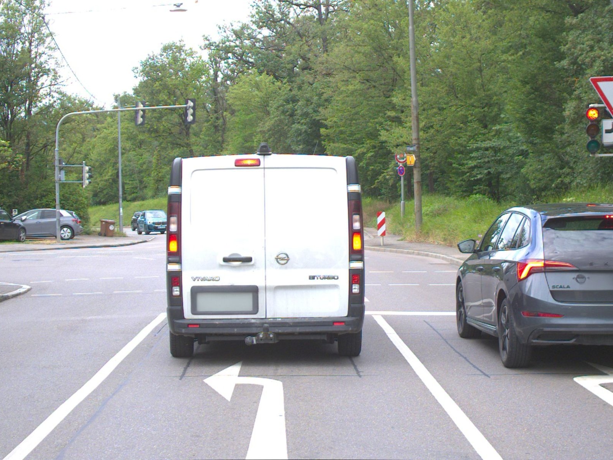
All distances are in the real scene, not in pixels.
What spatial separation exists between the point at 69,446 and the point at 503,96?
42196 millimetres

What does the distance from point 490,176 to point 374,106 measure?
2946 centimetres

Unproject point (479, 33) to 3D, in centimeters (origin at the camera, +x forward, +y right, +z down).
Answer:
(4990, 657, -740)

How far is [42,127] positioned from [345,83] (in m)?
18.3

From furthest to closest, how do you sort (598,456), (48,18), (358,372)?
(48,18), (358,372), (598,456)

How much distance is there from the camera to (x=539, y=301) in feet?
36.0

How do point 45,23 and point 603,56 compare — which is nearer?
point 603,56

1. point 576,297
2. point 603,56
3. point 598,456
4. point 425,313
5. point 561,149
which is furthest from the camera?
point 561,149

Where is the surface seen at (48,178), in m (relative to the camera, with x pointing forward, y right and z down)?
(73.94, -14.60, -2.91)

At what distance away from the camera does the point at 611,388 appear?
1069 cm

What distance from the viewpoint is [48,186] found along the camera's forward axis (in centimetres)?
7374

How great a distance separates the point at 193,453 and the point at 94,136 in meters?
67.7

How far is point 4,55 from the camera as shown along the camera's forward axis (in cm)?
7192

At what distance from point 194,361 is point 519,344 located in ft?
10.1

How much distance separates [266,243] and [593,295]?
2946 mm

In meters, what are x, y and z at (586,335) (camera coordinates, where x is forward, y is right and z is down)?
(10.75, 2.29, 0.85)

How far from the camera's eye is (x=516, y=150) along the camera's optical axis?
156 ft

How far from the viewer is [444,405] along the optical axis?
32.1ft

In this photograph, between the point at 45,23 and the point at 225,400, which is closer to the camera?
the point at 225,400

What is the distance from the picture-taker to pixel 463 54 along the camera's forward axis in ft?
165

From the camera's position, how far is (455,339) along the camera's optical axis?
14.4 m

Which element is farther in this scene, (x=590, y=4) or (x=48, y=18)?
(x=48, y=18)

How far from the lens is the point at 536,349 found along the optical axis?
11.2 meters
